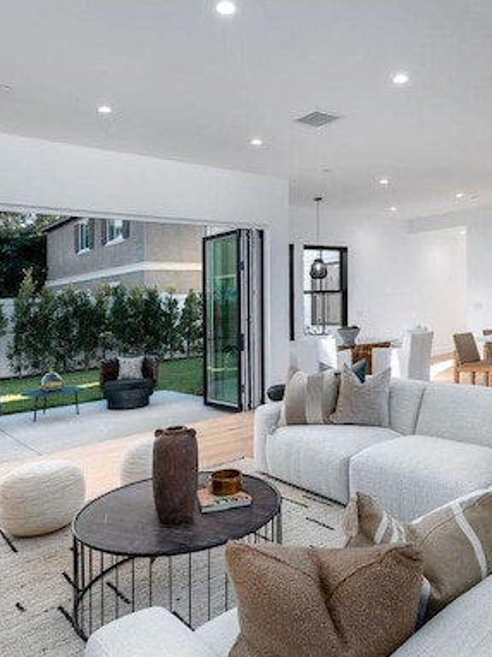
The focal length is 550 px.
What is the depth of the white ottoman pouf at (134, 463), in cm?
359.0
